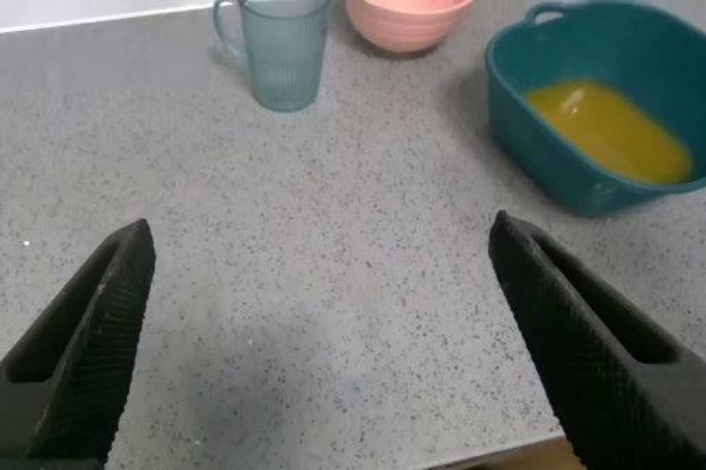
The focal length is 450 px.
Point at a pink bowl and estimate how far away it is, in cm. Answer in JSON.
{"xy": [406, 28], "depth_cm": 45.4}
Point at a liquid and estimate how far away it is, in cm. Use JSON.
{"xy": [586, 110], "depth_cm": 46.1}
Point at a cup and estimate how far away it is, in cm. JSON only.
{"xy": [283, 23], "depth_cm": 37.8}
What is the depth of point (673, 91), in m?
0.42
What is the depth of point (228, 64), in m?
0.51
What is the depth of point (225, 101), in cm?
47.9
